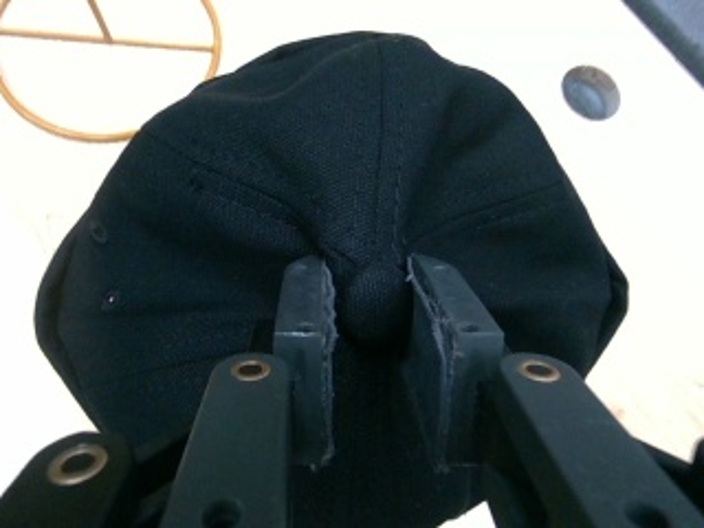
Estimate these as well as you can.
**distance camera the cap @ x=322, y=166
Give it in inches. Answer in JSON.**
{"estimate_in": 4.3}

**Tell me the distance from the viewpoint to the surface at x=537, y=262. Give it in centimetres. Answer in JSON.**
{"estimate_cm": 13.6}

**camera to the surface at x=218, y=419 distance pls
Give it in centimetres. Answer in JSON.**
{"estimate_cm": 6.0}

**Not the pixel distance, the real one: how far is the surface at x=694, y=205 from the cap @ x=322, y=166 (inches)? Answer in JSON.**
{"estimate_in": 14.8}

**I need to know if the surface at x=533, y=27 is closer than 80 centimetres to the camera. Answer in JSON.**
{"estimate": true}

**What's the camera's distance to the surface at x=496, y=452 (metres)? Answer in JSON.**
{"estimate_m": 0.073}

